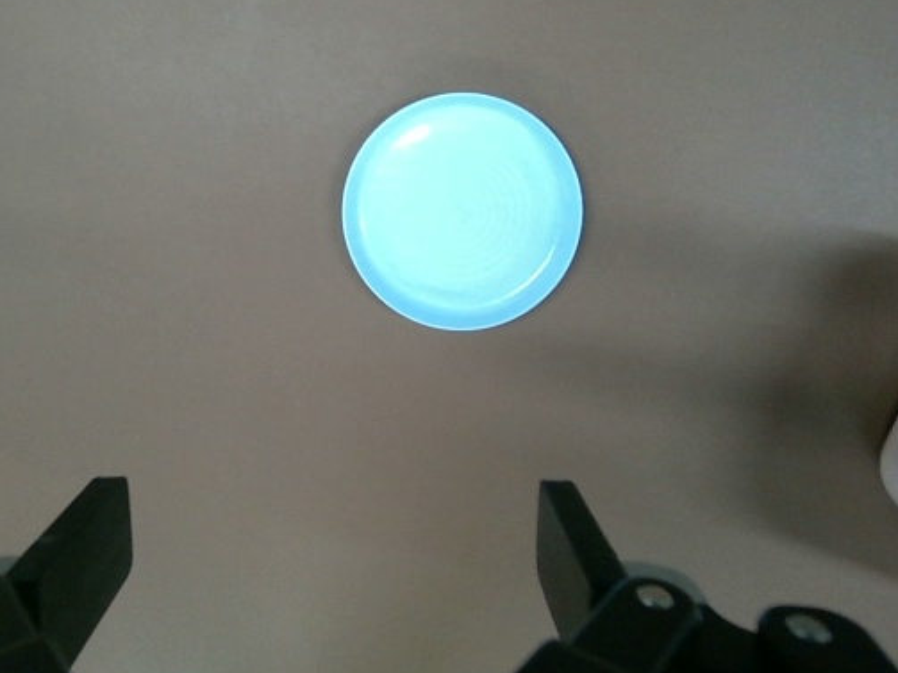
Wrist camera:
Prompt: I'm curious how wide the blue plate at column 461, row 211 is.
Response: approx. 0.19 metres

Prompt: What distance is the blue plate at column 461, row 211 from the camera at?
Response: approx. 0.55 metres

